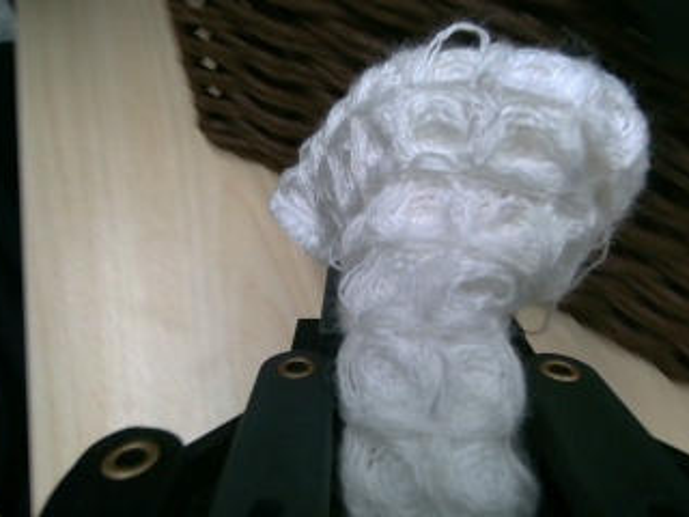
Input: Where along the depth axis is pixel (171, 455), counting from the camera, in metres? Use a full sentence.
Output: Pixel (171, 455) lies at roughly 0.061 m from the camera.
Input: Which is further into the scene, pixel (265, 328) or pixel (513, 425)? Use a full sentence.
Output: In terms of distance to the camera, between pixel (265, 328) and pixel (513, 425) the larger belongs to pixel (265, 328).
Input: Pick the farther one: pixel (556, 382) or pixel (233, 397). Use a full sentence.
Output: From the camera's viewpoint, the farther of pixel (556, 382) and pixel (233, 397) is pixel (233, 397).
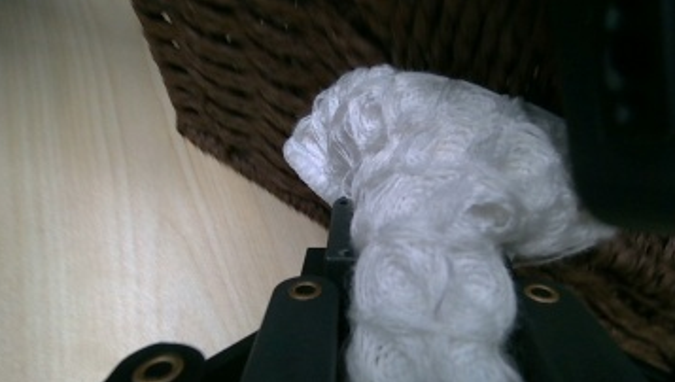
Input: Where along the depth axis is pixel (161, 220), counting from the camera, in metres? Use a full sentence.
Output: Pixel (161, 220) lies at roughly 0.163 m from the camera.
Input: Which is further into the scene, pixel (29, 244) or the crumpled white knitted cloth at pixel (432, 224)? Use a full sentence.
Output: In terms of distance to the camera, between pixel (29, 244) and the crumpled white knitted cloth at pixel (432, 224) the larger belongs to pixel (29, 244).
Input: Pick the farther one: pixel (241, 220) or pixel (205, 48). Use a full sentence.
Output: From the camera's viewpoint, the farther of pixel (241, 220) and pixel (205, 48) is pixel (241, 220).
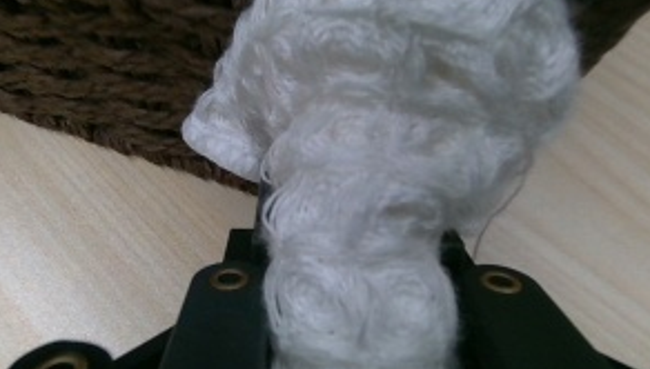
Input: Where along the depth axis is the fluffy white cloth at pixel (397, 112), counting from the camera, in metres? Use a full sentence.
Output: The fluffy white cloth at pixel (397, 112) lies at roughly 0.068 m from the camera.
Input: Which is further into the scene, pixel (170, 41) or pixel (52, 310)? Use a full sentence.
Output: In terms of distance to the camera, between pixel (170, 41) and pixel (52, 310) the larger belongs to pixel (52, 310).
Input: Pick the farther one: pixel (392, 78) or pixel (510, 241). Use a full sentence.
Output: From the camera's viewpoint, the farther of pixel (392, 78) and pixel (510, 241) is pixel (510, 241).
